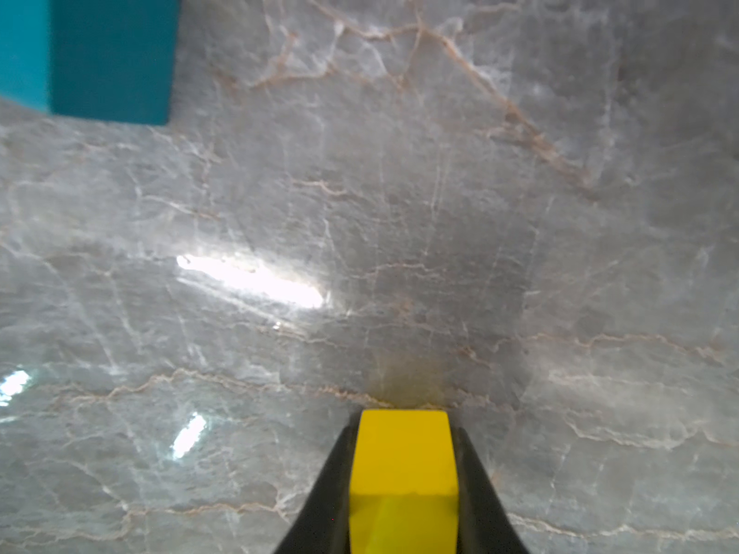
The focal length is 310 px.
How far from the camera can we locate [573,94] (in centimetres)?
6.4

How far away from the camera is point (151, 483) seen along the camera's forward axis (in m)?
0.11

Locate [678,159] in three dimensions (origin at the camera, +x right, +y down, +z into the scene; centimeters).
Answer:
(7.2, -2.5, 6.5)

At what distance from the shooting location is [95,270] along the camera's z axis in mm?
88

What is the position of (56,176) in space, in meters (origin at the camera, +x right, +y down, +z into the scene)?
(-0.074, -0.022, 0.081)

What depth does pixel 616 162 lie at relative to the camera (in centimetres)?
6.7

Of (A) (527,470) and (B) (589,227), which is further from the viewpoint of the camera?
(A) (527,470)

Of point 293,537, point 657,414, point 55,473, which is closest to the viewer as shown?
point 293,537

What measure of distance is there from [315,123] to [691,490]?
0.15m

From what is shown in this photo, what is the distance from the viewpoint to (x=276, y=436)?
100mm

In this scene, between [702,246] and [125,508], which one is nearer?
[702,246]

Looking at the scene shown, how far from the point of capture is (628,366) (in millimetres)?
82

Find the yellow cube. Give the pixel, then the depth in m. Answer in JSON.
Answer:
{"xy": [402, 460], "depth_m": 0.076}

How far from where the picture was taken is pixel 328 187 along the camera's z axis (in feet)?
0.25

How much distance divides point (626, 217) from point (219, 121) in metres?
0.10

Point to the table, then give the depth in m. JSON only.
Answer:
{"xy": [573, 240], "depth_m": 0.073}

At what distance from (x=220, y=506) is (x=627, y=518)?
0.453ft

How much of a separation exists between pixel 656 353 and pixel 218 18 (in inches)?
5.21

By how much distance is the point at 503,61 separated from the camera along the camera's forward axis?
0.207 ft
